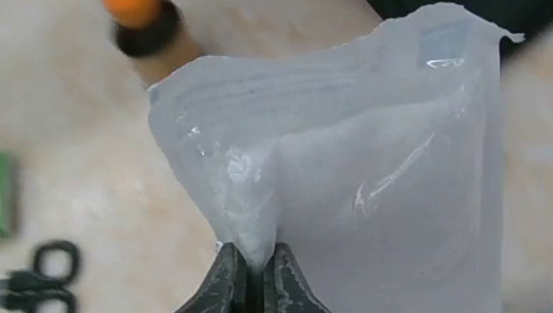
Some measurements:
- I need to know which of point column 94, row 230 and point column 418, row 138 is farther from the camera. Answer in JSON.
- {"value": "point column 94, row 230"}
- Which is further off, point column 177, row 26 or point column 378, row 65? Answer in JSON.
- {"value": "point column 177, row 26"}
- Compute the norm of the vector from point column 94, row 230 to point column 378, row 65. (Unit: centimeters) Answer in JSON.
- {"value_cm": 30.5}
- Which of point column 335, row 297 or point column 520, row 27 is the shorter distance from the camera? Answer in JSON.
- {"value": "point column 335, row 297"}
- What's the length of the vector from point column 418, row 138 to point column 520, row 27 in centimeters? Answer in JSON.
- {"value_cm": 29.3}
- From this vantage point, how far off is point column 30, row 188 in centimeters? Answer in JSON.
- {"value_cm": 42.3}
- Measure how far point column 335, row 297 and point column 30, row 188 are from each other. (Unit: centimeters) Answer in JSON.
- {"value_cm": 32.4}
